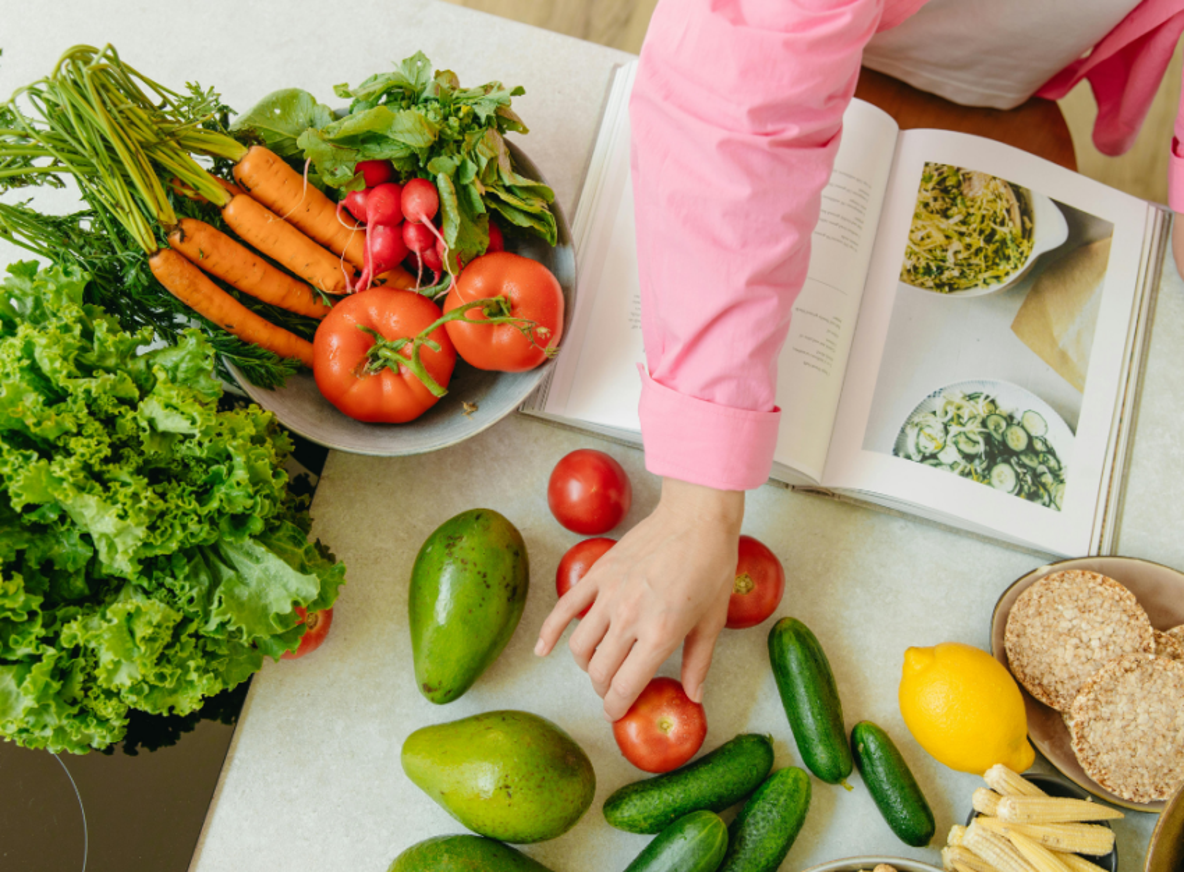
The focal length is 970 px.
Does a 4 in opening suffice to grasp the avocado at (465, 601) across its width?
yes

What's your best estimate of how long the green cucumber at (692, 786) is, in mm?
111 mm

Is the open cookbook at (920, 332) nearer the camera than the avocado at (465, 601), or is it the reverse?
the avocado

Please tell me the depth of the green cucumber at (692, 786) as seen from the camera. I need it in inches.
23.9 in

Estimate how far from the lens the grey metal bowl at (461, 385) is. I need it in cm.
65.0 cm

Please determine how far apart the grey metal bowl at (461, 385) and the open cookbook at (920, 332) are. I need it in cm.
32.8 cm

